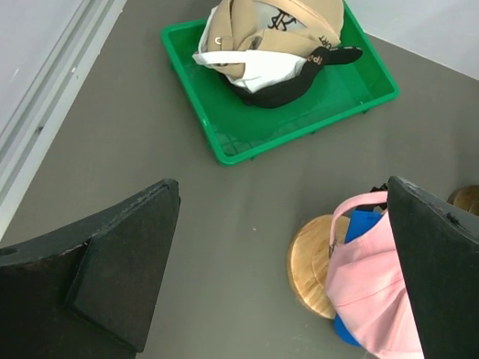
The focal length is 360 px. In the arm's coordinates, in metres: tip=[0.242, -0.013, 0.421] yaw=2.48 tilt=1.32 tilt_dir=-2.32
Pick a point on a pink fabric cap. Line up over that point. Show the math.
Pink fabric cap: pixel (364, 285)
Spot straight below the gripper: (190, 268)
Offset right in the image: about 0.152 m
Offset up in the image: about -0.027 m
Image right, in the arm's axes = (cos(yaw), sin(yaw)) = (cos(2.48), sin(2.48)) = (-0.789, 0.614)
Image up, in the arm's axes = (-sin(yaw), cos(yaw)) = (-0.614, -0.789)
Move = offset right * image right + offset up * image up = 0.152 * (-0.789, 0.614) + (-0.027) * (-0.614, -0.789) = (-0.103, 0.115) m
New position = tip + move = (0.242, -0.013) + (-0.103, 0.115) = (0.139, 0.102) m
Length of the move = sqrt((-0.103)^2 + 0.115^2) = 0.154 m
Already lined up (within 0.02 m)? 0.154 >= 0.02, so no
